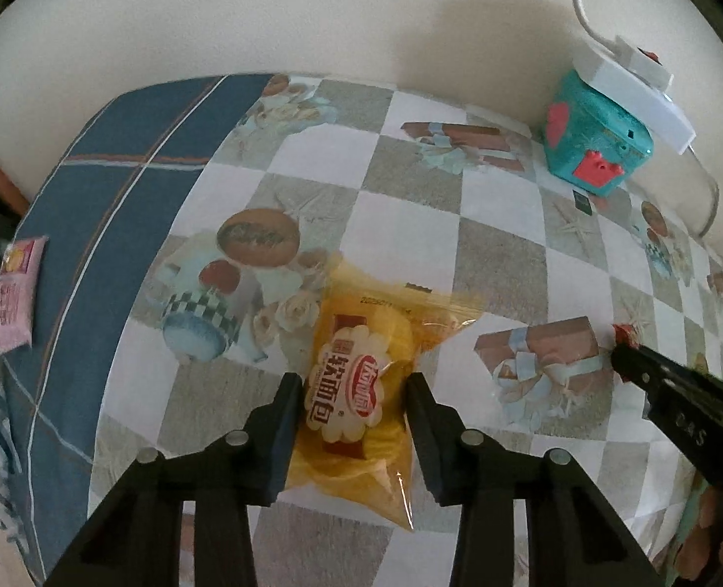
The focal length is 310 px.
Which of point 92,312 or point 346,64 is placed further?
point 346,64

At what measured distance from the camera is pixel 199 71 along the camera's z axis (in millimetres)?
244

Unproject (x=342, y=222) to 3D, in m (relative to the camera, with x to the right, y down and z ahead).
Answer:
(-0.011, -0.042, 0.178)

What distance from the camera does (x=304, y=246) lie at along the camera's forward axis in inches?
6.69

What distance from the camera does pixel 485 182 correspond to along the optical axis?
0.652ft

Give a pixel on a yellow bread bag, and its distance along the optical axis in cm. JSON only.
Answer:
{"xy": [360, 399], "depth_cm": 9.9}

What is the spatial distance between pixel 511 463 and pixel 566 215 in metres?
0.21

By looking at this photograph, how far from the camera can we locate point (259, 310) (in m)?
0.15

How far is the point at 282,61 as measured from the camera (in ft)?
0.77

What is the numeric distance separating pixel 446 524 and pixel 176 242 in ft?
0.74

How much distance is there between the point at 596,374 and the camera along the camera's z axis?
149 mm

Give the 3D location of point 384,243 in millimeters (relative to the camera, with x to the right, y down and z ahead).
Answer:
(13, -29, 173)

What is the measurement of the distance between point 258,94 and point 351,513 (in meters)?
0.32

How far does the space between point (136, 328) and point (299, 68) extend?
276 mm

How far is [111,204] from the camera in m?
0.18

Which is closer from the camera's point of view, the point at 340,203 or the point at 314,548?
the point at 314,548

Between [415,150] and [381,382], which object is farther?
[415,150]

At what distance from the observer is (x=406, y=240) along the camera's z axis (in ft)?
0.57

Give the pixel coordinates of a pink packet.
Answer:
(15, 309)
